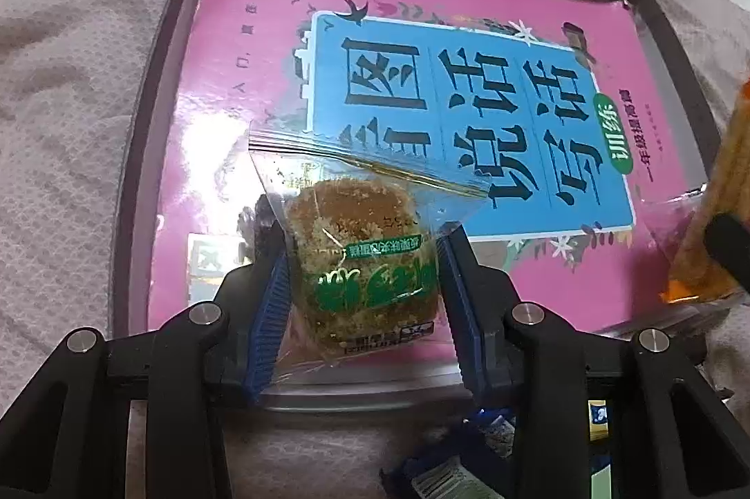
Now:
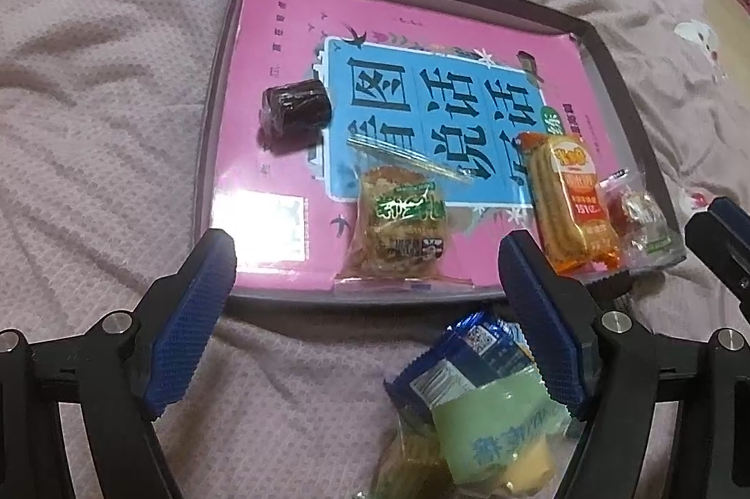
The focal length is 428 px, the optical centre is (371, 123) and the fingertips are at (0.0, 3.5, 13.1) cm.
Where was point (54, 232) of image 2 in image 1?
out of view
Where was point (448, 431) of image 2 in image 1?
out of view
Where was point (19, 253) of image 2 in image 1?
out of view
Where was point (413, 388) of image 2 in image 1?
[414, 488]
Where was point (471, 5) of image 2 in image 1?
out of view
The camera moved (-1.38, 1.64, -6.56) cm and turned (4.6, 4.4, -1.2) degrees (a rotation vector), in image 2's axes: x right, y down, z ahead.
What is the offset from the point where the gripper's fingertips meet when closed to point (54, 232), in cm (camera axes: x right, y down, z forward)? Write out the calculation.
Same point in image 1: out of view, so can't triangulate
Estimated depth ≈ 14.4 cm
Right of the camera ≈ -13.8 cm
Down from the camera ≈ 4.7 cm
Offset = (right, down, depth) - fingertips = (-13.8, 4.7, 14.4) - (0.0, 3.5, 13.1) = (-13.8, 1.2, 1.3) cm
Between the fingers? no
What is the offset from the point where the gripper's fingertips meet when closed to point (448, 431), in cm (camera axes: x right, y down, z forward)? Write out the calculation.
Same point in image 1: out of view, so can't triangulate
Estimated depth ≈ 13.0 cm
Right of the camera ≈ 2.9 cm
Down from the camera ≈ 11.7 cm
Offset = (right, down, depth) - fingertips = (2.9, 11.7, 13.0) - (0.0, 3.5, 13.1) = (2.9, 8.2, -0.1) cm
Between the fingers? no
